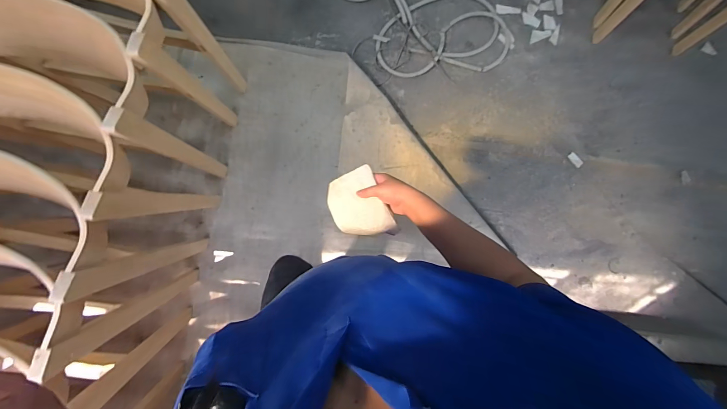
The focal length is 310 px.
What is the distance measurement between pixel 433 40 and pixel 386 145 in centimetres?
61.0

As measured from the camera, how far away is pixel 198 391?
0.235 meters

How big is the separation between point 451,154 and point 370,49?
2.134 ft

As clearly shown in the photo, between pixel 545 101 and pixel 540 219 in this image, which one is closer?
pixel 540 219

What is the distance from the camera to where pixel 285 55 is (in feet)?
4.850

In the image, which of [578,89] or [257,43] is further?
[578,89]

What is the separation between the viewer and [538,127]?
156.1 centimetres

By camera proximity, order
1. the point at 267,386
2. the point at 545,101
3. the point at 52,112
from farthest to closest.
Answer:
1. the point at 545,101
2. the point at 52,112
3. the point at 267,386

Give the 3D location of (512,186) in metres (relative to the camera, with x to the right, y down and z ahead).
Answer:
(0.739, -0.089, 1.547)

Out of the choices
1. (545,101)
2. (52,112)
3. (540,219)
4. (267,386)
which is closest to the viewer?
(267,386)

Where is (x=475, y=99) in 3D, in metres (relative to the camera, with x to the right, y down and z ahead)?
(0.553, -0.519, 1.542)

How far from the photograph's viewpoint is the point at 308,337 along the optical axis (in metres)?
0.298

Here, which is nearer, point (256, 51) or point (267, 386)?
point (267, 386)

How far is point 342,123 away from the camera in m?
1.460

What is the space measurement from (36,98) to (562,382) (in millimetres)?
1197

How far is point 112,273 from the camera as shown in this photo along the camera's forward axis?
0.825 m

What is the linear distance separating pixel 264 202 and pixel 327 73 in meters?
0.686

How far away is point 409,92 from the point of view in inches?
59.82

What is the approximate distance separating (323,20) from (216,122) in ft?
2.388

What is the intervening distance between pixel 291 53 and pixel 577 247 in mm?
1658

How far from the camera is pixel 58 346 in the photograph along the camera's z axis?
684 millimetres

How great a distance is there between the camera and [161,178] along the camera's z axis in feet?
4.416

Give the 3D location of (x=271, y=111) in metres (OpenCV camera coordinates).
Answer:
(-0.428, -0.432, 1.452)
